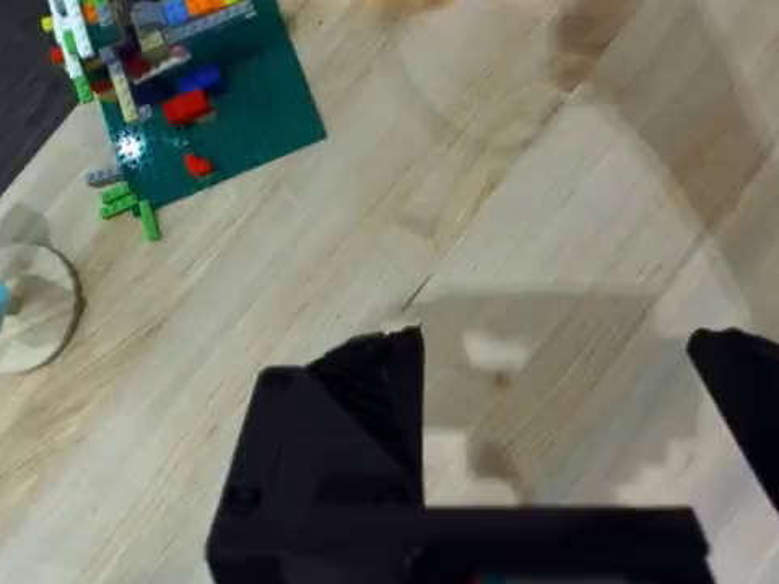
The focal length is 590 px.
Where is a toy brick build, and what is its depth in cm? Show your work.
Location: (184, 64)
Edges: (105, 118), (298, 62)
Size in the image = √((298 - 105)² + (118 - 62)²) = 201 px
Physical size ≈ 16.0 cm
Distance from the camera = focal length × physical size / size in the image = 590 × 16.0 / 201 = 47.0 cm
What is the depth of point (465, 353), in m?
0.411
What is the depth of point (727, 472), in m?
0.379
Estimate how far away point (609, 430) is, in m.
0.392
